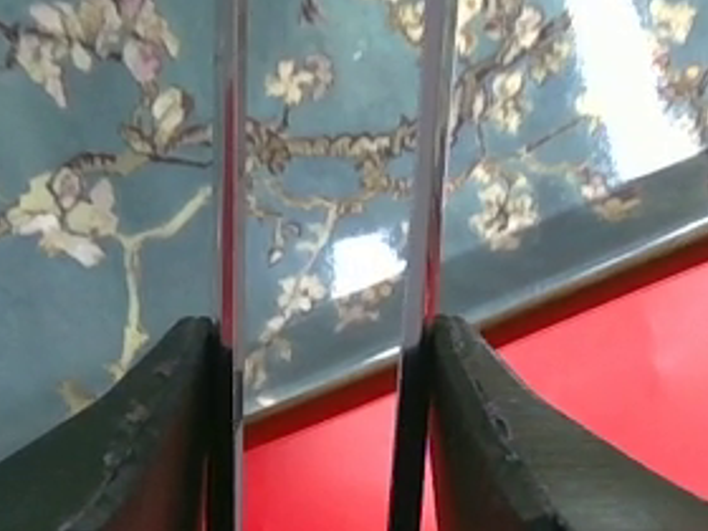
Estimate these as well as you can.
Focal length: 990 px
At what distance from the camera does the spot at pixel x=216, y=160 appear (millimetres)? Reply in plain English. The spot at pixel x=216, y=160 is at a depth of 229 mm.
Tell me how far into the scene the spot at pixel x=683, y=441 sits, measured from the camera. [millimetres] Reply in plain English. The spot at pixel x=683, y=441 lies at roughly 264 mm from the camera.
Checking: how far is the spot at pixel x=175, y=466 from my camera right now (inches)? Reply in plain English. The depth of the spot at pixel x=175, y=466 is 4.3 in.
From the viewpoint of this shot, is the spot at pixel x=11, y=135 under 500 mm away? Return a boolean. True
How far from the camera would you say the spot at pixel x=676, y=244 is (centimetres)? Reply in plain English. The range from the camera to the spot at pixel x=676, y=244 is 24.9 cm.
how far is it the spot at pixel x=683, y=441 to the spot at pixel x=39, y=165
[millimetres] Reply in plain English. The vector from the spot at pixel x=683, y=441 to the spot at pixel x=39, y=165 has a length of 178 mm.
